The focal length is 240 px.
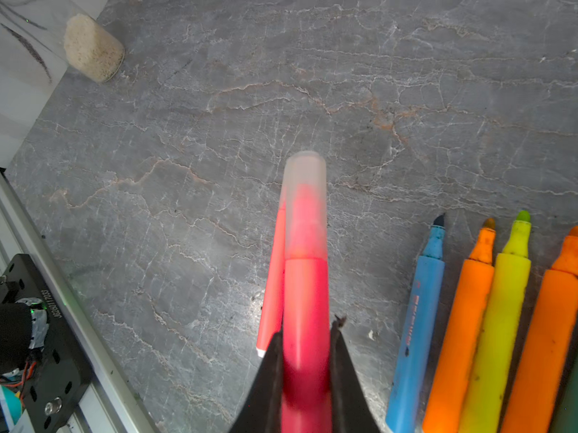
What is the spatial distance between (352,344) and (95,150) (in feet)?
1.212

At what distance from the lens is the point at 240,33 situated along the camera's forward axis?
0.866ft

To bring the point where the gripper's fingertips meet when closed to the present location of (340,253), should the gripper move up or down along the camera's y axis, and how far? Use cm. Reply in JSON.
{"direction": "up", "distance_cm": 2.2}

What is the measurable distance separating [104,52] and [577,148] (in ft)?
1.579

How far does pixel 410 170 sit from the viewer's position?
6.59 inches

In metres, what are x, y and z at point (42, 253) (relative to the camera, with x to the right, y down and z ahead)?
(-0.298, 0.041, 0.322)

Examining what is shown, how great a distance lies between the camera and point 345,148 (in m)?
0.190

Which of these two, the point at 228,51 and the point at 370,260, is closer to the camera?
the point at 370,260

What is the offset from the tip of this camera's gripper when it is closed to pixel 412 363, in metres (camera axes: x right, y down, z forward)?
(0.065, 0.031, 0.041)

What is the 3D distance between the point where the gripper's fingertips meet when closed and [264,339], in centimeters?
9.0

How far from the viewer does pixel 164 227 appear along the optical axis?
0.253 meters

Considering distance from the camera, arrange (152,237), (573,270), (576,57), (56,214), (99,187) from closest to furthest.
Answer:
(573,270) < (576,57) < (152,237) < (99,187) < (56,214)

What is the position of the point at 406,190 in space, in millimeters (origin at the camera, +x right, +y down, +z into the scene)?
(83, -17, 166)

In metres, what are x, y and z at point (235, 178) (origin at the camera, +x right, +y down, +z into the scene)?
(-0.047, -0.033, 0.229)

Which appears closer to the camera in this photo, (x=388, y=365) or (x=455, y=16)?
(x=388, y=365)

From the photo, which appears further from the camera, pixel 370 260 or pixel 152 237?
pixel 152 237

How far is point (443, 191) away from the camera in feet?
0.514

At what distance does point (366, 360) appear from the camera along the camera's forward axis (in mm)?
158

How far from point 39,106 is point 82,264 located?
0.943 ft

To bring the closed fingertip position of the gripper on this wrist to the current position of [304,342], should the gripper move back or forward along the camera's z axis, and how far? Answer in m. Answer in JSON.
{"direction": "back", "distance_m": 0.020}

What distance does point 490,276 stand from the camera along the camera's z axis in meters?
0.129

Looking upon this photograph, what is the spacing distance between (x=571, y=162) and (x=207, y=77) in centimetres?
31.2

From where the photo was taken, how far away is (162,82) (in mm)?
302

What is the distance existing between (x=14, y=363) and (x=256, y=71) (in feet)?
1.135

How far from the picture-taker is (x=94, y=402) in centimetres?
24.0

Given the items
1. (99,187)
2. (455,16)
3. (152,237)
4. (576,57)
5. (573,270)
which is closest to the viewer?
(573,270)

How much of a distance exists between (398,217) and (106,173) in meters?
0.331
